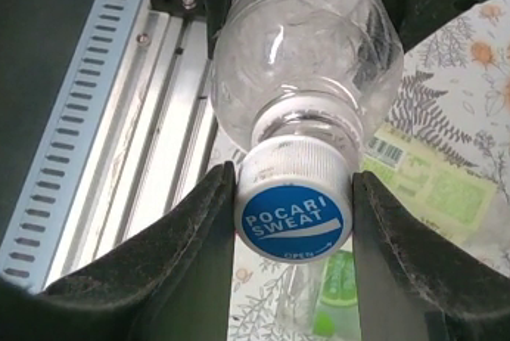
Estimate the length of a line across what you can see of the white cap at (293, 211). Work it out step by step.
Actual span ≈ 3.1 cm
Edge pixels: (293, 136), (293, 262)
Span in pixels = 262 − 136 = 126 px
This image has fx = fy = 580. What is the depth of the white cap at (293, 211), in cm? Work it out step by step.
Distance = focal length × actual span ÷ span in pixels = 580 × 3.1 ÷ 126 = 14.3 cm
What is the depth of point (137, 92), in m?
0.478
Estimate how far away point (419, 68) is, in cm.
50.0
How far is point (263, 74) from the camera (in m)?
0.172
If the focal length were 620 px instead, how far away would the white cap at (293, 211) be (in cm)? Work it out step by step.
Distance = focal length × actual span ÷ span in pixels = 620 × 3.1 ÷ 126 = 15.3 cm
